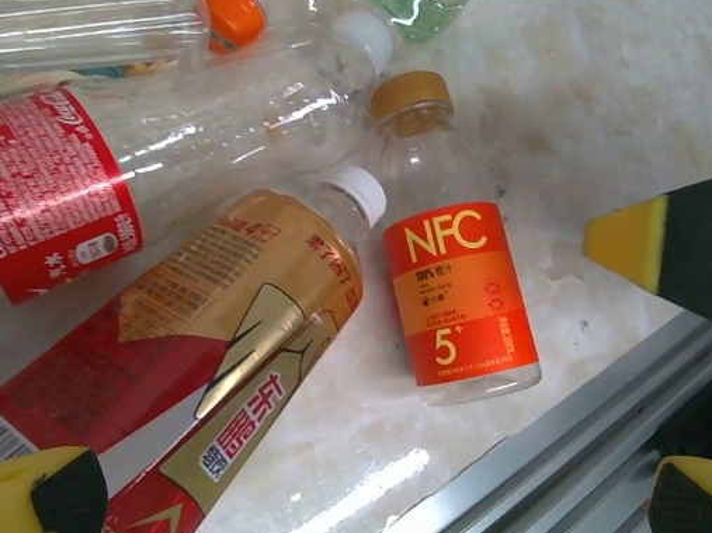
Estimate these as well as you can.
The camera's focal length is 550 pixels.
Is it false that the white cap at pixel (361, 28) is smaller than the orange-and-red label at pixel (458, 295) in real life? No.
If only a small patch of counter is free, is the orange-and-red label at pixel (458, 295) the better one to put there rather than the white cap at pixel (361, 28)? No.
